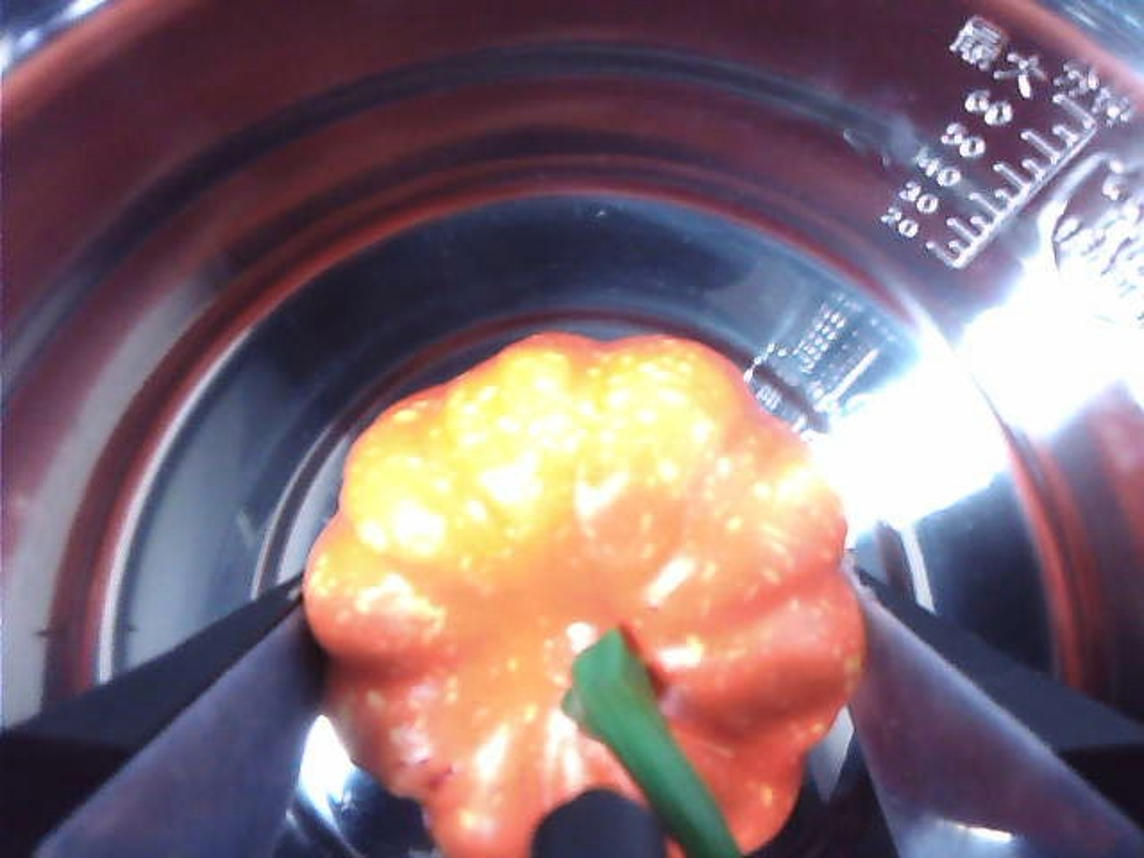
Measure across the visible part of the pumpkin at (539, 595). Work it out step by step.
Physical span ≈ 7.5 cm
Edges: (304, 605), (845, 583)
Apparent span = √((845 − 304)² + (605 − 583)²) = 541 px
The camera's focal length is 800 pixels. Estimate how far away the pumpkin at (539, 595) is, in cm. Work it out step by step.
Depth = focal length × physical span / apparent span = 800 × 7.5 / 541 = 11.1 cm
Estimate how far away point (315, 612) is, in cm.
10.8
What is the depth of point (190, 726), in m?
0.089
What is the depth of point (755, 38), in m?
0.136
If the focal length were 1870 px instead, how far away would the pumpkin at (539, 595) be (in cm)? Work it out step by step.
Depth = focal length × physical span / apparent span = 1870 × 7.5 / 541 = 25.9 cm
